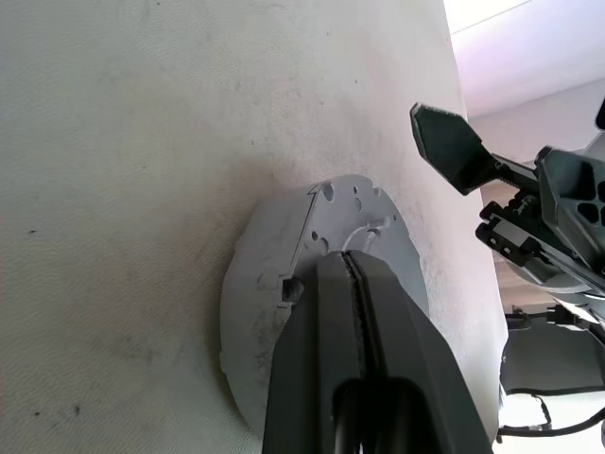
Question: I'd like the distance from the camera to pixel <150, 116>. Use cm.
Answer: About 10.6 centimetres from the camera.

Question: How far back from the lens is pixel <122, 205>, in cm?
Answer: The depth is 9.4 centimetres.

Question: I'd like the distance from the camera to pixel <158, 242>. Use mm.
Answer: Approximately 101 millimetres.

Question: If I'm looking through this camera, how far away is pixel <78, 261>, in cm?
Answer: About 8.4 centimetres.

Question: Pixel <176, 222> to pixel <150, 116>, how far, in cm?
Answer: Straight line: 3.1 centimetres.

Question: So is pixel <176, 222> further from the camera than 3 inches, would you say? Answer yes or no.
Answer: yes

